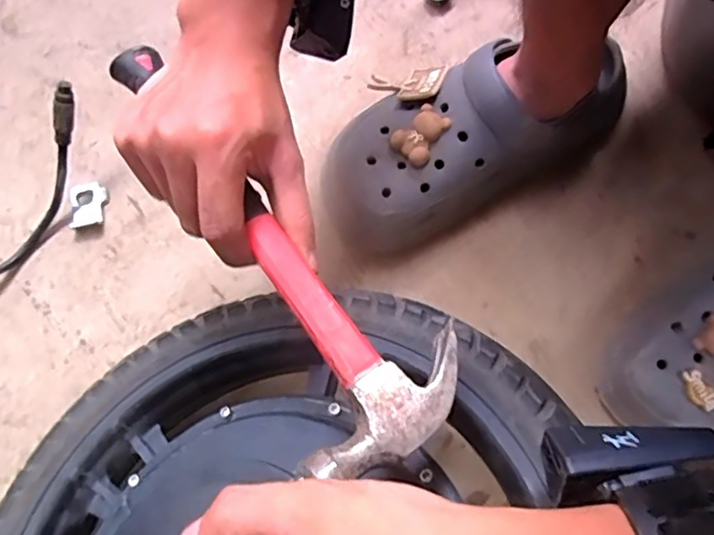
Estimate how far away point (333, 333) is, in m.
0.31
